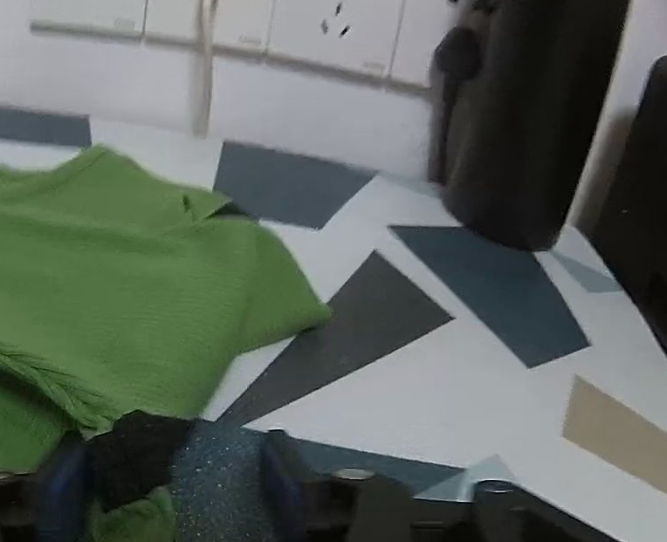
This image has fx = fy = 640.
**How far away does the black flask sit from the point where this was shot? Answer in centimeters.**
35.3cm

